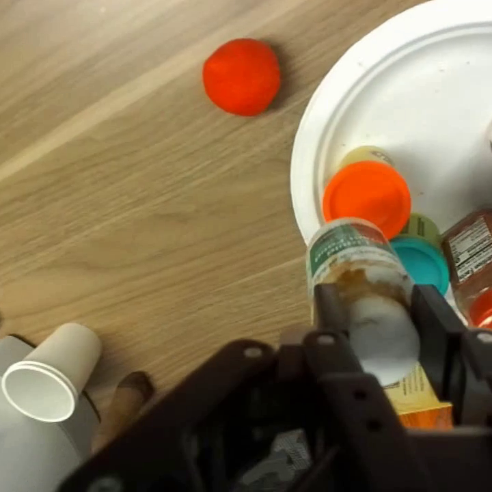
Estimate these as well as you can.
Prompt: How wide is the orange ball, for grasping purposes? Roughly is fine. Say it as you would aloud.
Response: four centimetres

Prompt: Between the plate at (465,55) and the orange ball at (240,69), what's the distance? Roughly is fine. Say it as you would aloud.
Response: thirteen centimetres

